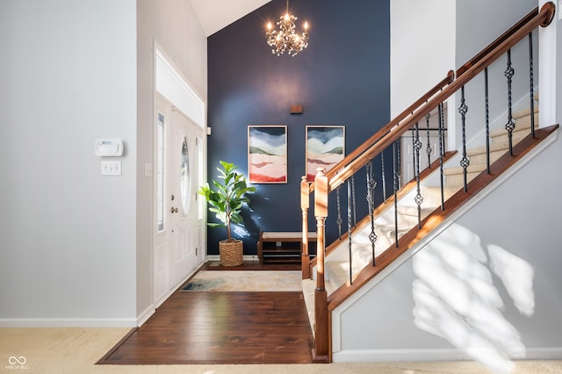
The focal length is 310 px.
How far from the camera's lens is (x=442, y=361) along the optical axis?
1.93m

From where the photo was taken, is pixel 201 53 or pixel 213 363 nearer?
pixel 213 363

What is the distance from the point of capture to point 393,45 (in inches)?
192

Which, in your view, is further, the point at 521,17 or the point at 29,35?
the point at 521,17

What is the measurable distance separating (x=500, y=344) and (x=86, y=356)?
2658 mm

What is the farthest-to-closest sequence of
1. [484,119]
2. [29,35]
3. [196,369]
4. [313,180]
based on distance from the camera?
[313,180]
[484,119]
[29,35]
[196,369]

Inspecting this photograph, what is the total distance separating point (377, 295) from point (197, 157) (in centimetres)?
327

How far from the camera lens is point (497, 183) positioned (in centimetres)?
192

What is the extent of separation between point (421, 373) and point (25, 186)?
3148 mm

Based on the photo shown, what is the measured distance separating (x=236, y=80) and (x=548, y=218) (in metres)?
4.24

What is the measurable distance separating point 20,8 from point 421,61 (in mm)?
4315

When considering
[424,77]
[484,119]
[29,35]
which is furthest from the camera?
[424,77]

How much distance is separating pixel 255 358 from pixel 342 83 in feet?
13.8

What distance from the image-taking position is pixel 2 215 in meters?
2.48

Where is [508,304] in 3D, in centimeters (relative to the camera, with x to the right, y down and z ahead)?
(142, 73, 193)

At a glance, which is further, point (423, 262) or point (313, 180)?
point (313, 180)

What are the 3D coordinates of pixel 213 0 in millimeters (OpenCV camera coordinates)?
(-919, -2553, 4242)

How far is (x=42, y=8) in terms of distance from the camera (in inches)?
97.4

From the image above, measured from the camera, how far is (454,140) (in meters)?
3.39

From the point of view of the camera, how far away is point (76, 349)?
212 cm

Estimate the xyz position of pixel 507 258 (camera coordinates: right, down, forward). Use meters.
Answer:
(1.41, 0.45, 1.93)

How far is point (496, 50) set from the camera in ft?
6.30

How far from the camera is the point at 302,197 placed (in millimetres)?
3061
